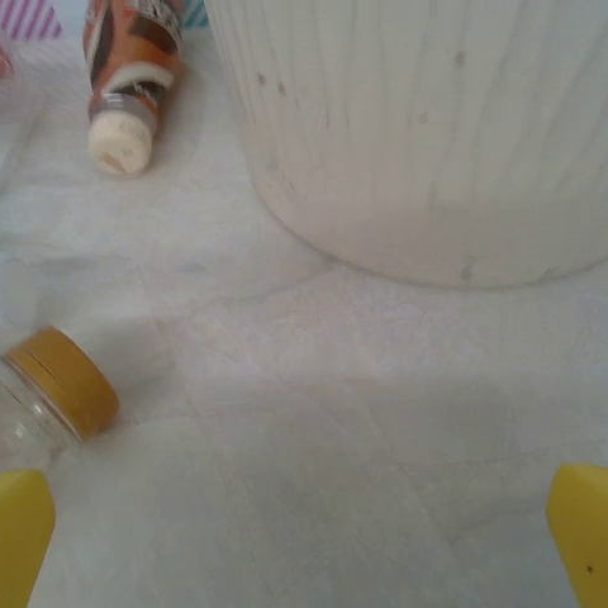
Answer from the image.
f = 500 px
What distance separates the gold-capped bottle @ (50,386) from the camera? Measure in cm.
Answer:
15.4 cm
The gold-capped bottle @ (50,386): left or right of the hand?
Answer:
left
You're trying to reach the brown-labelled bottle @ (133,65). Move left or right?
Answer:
left
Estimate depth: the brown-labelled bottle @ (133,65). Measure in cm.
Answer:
27.7 cm
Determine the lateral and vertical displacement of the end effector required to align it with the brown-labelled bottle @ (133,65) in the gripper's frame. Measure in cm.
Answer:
left 9.1 cm, up 7.1 cm
